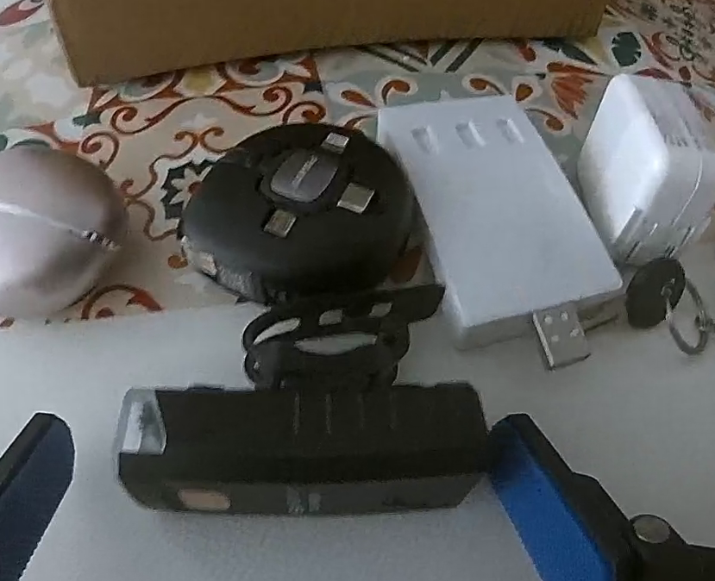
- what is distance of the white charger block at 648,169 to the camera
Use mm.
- Estimated at 119 mm.
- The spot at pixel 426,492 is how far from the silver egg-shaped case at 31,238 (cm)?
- About 11 cm.
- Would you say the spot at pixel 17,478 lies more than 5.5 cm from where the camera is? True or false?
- true
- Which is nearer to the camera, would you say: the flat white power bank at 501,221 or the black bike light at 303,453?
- The nearer one is the black bike light.
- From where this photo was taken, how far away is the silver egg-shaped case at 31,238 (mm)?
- That's 113 mm.
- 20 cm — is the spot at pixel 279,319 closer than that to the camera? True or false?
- true
